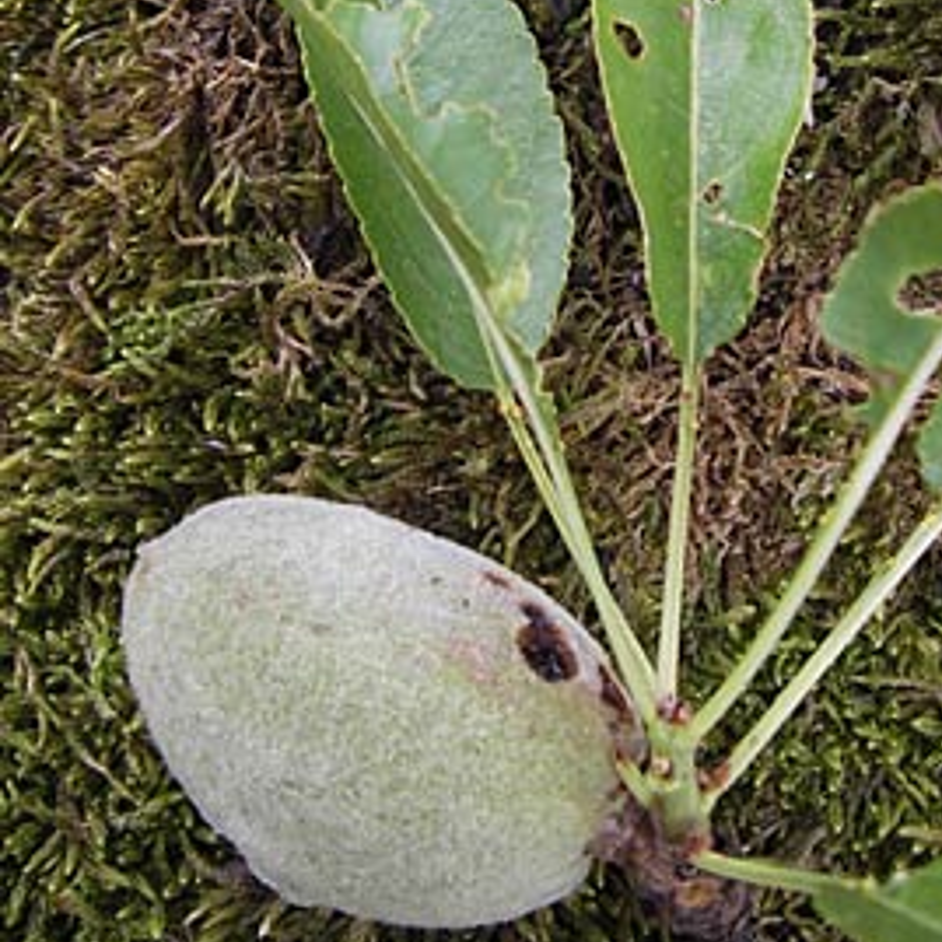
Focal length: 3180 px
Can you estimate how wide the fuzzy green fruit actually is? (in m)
~0.027 m.
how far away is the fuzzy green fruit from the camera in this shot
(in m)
~0.221 m.
